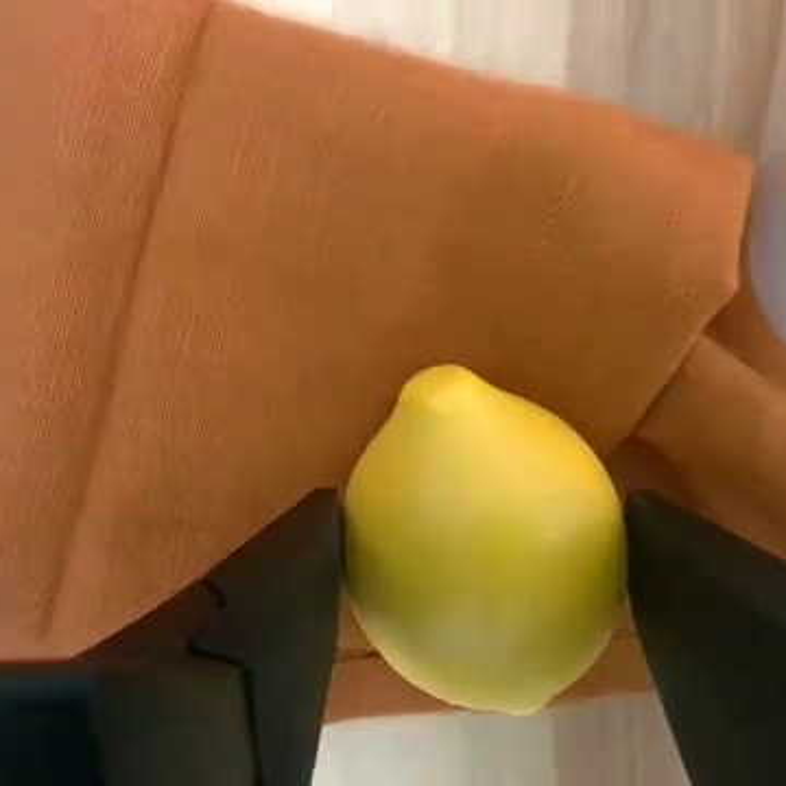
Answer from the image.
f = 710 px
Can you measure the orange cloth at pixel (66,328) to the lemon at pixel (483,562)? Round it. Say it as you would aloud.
three inches
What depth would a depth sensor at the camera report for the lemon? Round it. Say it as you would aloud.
four inches
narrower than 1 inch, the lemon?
no
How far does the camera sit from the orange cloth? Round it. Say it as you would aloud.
four inches
